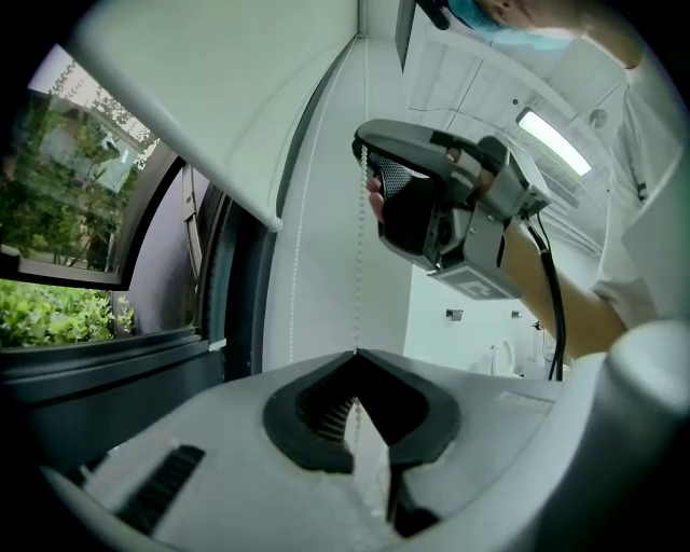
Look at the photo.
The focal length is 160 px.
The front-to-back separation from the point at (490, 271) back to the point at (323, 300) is 0.165 m.
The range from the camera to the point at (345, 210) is 0.260 m.
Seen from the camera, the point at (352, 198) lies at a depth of 0.262 m.
